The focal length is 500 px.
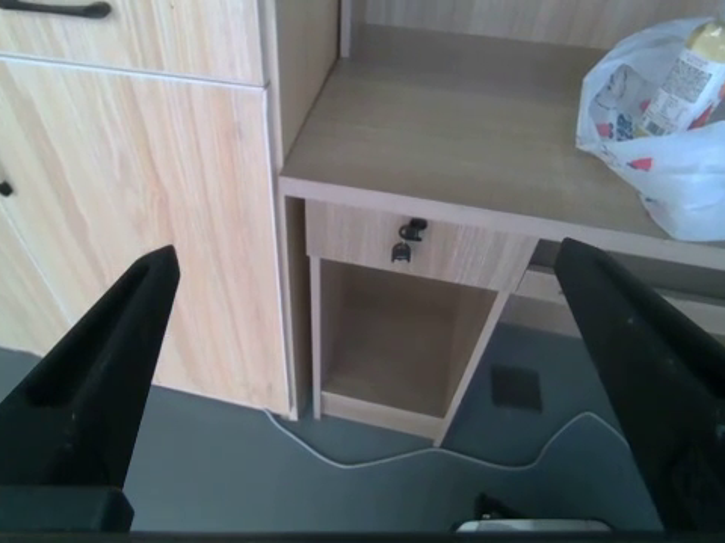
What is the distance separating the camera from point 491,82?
70.5 centimetres

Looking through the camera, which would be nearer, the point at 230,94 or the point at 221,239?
the point at 230,94

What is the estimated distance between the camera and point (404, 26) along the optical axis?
2.597 feet

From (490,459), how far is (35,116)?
0.92m

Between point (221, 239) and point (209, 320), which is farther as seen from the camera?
point (209, 320)

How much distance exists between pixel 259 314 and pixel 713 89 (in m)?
0.60

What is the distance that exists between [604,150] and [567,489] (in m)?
0.67

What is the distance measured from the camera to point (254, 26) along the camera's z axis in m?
0.43

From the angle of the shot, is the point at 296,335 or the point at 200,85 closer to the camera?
the point at 200,85

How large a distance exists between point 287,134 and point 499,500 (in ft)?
2.47

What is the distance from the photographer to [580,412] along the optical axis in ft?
3.41

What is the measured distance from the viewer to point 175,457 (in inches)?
35.73

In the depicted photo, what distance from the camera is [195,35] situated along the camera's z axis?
44.4cm

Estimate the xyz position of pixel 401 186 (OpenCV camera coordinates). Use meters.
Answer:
(0.039, -0.091, 0.548)

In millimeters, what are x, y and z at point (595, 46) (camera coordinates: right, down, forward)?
(343, -335, 781)

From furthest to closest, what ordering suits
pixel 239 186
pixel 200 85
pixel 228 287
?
pixel 228 287, pixel 239 186, pixel 200 85

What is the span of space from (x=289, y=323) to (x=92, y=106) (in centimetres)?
38.3

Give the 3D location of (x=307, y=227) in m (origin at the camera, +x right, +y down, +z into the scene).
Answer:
(-0.069, -0.053, 0.604)

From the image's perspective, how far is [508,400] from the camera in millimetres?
1042

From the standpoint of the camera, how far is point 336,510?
2.901 feet

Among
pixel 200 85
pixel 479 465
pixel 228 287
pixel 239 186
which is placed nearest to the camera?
pixel 200 85

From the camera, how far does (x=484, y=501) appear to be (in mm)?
906

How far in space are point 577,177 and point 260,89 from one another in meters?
0.36
